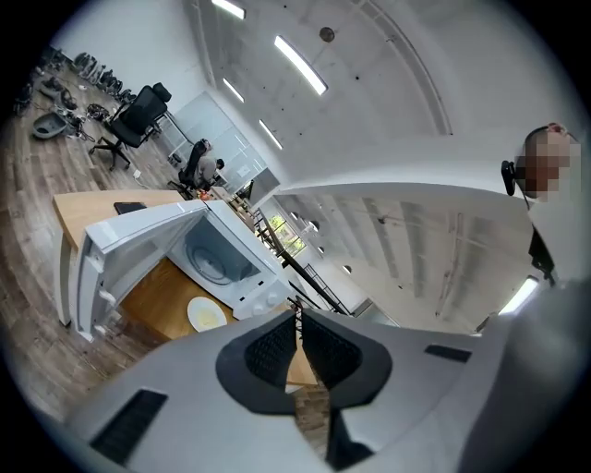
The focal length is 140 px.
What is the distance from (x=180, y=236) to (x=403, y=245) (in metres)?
4.39

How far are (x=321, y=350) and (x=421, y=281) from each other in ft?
16.74

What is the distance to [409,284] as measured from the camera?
12.807 feet

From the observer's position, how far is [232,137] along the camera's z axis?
402.3 centimetres

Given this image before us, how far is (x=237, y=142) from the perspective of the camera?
416.6cm

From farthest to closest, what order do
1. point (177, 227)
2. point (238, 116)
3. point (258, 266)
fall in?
1. point (238, 116)
2. point (258, 266)
3. point (177, 227)

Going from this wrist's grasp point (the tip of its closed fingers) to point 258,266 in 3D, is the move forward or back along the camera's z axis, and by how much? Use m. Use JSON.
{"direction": "forward", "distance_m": 0.361}

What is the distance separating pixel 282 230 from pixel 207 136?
4.54 meters

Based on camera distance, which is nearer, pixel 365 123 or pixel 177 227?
pixel 177 227

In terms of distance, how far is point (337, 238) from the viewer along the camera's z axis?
6241mm

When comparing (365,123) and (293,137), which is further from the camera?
(293,137)

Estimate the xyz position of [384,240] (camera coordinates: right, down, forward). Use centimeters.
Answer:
(269.0, 6.7, 390.5)

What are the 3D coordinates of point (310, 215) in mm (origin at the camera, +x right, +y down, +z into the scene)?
(602, -1032, 6238)

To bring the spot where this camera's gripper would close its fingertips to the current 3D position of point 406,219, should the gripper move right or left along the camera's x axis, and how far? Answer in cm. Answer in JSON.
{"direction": "right", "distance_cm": 252.1}

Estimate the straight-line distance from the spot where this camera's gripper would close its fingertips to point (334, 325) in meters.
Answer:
0.04

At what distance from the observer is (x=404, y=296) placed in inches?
170.97

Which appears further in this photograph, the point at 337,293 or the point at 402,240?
the point at 337,293

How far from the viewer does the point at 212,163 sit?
2146 millimetres

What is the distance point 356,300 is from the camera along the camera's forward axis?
590.6 centimetres

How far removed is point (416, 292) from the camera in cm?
374.0

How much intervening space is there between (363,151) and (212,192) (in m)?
2.96

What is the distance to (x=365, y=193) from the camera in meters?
1.46

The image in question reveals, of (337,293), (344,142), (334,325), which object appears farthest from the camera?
(337,293)

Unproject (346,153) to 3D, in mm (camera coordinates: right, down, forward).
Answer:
(1175, -2023, 2931)

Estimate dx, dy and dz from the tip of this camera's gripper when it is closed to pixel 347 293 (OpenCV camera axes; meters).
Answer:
(2.299, 2.473, 5.863)

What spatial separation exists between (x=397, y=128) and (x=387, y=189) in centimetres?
155.8

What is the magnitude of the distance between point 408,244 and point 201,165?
4.95m
